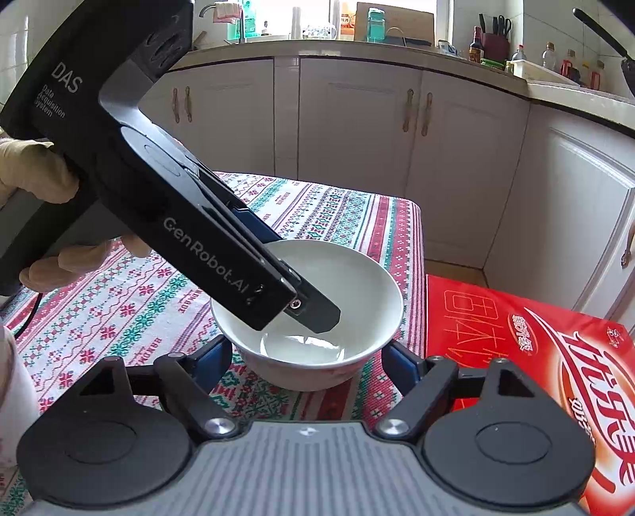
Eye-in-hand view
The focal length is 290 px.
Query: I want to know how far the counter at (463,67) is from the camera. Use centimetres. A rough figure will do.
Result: ~62 centimetres
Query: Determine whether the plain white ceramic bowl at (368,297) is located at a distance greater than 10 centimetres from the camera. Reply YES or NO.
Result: YES
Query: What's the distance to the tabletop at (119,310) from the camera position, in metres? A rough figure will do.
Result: ~0.22 metres
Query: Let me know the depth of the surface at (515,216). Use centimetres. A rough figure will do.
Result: ~79 centimetres
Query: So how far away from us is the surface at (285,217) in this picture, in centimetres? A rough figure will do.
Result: ~36 centimetres
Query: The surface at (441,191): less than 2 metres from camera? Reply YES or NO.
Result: YES
